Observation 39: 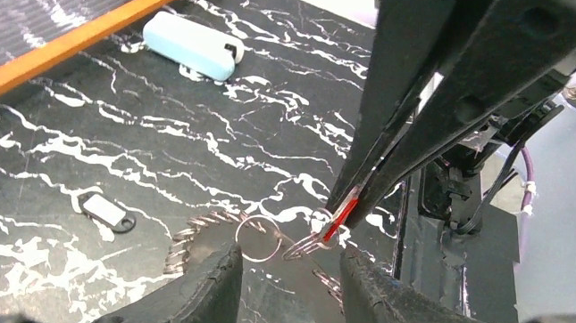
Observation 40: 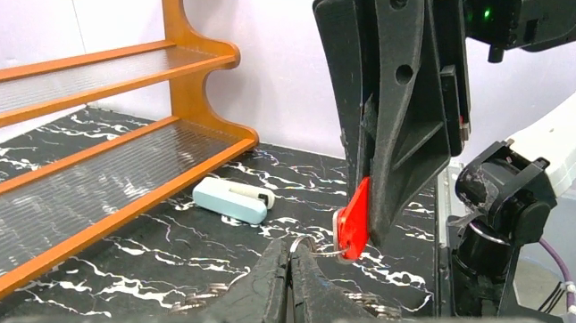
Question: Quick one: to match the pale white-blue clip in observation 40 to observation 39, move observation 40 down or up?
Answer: up

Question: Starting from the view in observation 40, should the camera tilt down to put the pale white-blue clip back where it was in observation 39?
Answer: yes

